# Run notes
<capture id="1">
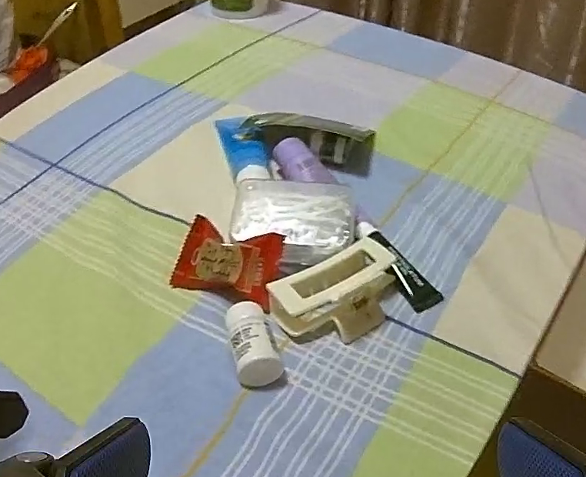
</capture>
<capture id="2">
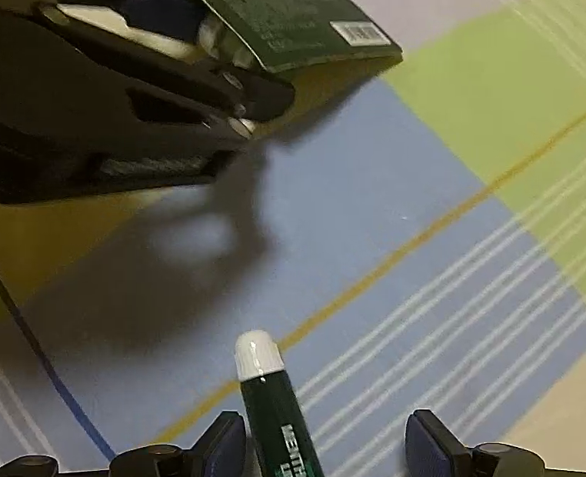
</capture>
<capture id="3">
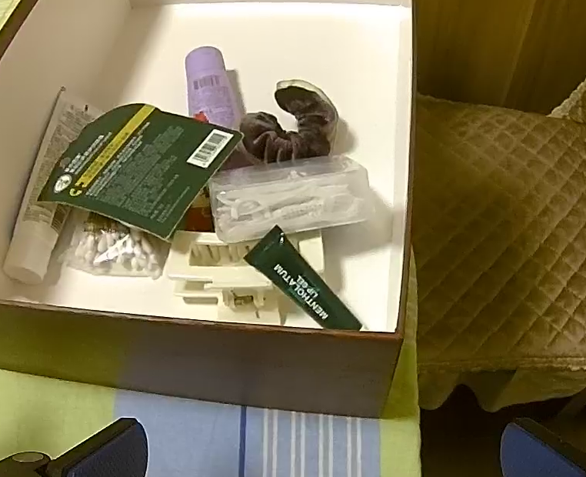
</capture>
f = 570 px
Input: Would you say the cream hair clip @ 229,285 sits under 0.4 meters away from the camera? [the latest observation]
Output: yes
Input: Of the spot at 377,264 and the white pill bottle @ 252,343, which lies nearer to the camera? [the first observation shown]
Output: white pill bottle @ 252,343
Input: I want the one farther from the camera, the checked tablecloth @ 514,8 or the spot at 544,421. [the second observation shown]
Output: checked tablecloth @ 514,8
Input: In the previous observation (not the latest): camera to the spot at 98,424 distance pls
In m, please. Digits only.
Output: 0.170
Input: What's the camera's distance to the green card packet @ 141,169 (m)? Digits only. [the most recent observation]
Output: 0.330
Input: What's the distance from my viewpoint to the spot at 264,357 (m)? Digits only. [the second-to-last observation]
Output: 0.174
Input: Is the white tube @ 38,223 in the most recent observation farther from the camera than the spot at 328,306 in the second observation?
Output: yes
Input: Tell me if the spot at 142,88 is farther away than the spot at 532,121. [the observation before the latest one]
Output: no
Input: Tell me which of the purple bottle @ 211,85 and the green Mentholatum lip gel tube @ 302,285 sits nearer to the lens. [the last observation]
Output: green Mentholatum lip gel tube
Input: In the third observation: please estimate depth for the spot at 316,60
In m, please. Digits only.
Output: 0.428
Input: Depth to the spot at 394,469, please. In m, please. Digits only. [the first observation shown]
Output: 0.290
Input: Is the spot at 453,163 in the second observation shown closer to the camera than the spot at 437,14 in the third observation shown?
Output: yes
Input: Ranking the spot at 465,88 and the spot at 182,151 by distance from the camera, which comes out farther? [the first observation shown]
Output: spot at 465,88
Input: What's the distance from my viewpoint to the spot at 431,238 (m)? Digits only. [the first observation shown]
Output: 0.430
